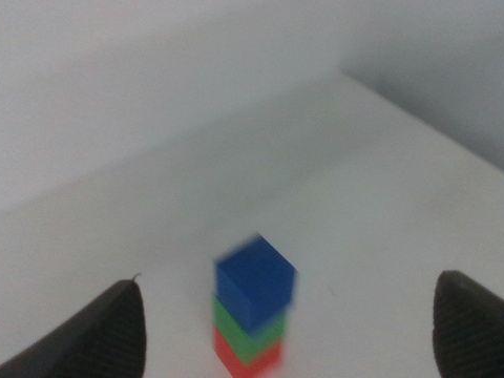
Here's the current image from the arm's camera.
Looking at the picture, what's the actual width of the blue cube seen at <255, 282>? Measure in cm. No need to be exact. about 7 centimeters
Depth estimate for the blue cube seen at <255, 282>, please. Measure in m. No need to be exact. about 0.39 meters
